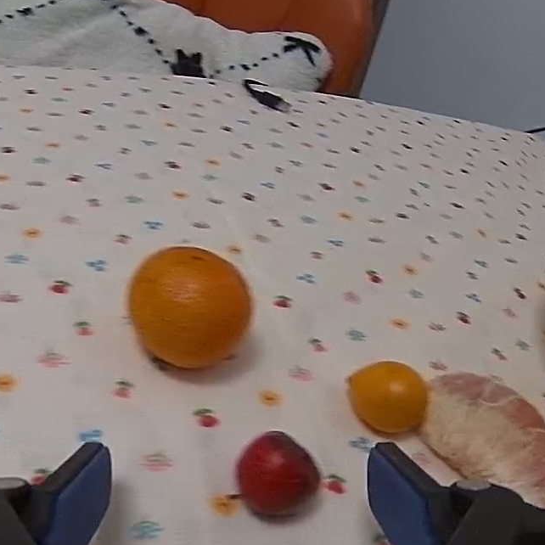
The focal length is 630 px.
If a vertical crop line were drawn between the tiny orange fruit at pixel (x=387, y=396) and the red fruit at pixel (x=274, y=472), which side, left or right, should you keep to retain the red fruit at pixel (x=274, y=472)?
left
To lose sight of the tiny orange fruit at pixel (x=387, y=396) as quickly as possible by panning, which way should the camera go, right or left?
left
